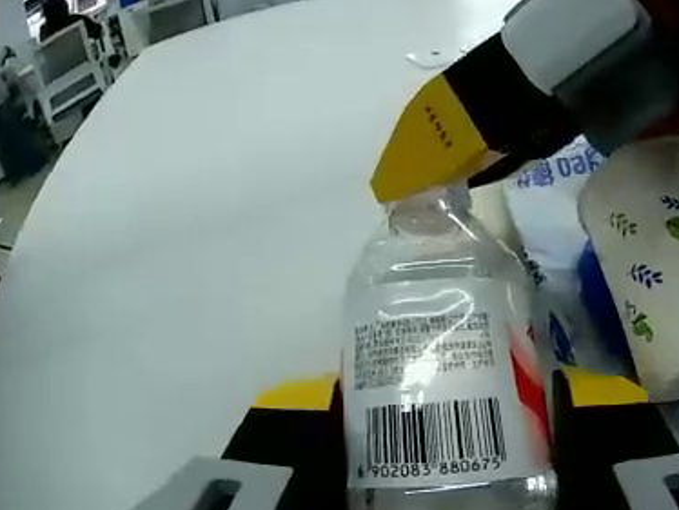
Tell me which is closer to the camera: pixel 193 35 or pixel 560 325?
pixel 560 325

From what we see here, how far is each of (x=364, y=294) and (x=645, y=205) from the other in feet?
0.29

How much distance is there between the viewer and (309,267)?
19.1 centimetres

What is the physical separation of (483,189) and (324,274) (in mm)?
100

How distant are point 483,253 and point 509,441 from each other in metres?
0.05

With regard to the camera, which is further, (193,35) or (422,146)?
(193,35)

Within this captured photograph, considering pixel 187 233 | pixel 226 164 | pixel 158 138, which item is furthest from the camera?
pixel 158 138

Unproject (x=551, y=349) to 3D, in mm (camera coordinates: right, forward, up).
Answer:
(79, 130, -39)

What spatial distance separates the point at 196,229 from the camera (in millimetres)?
230

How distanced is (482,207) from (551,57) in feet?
0.43

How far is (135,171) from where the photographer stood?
301 mm

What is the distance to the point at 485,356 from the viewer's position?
0.279ft

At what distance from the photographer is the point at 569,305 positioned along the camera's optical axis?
139 millimetres

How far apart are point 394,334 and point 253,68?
0.43m

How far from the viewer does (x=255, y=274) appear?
0.640ft

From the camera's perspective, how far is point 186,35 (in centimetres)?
73.1

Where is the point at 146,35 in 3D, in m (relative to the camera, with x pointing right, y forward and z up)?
(-1.153, 1.674, 1.116)

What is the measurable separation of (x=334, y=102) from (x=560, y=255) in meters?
0.23

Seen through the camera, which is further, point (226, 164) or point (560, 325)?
point (226, 164)

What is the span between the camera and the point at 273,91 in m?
0.36

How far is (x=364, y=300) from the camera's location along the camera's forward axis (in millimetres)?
104

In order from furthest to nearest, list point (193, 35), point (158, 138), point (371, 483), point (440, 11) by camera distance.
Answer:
point (193, 35) → point (440, 11) → point (158, 138) → point (371, 483)

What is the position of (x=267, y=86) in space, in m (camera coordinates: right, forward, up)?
(-0.083, 0.372, 0.171)
